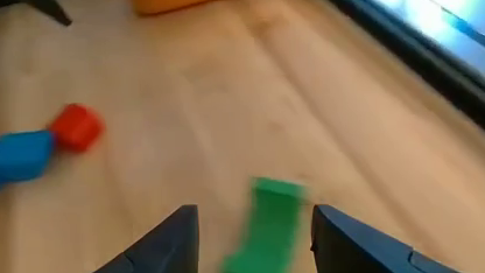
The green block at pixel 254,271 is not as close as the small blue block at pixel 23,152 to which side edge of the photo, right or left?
left

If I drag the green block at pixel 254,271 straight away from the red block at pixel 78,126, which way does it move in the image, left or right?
right

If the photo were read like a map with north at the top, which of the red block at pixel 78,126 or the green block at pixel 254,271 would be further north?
the red block

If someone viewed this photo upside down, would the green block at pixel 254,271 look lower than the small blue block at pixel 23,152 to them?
no

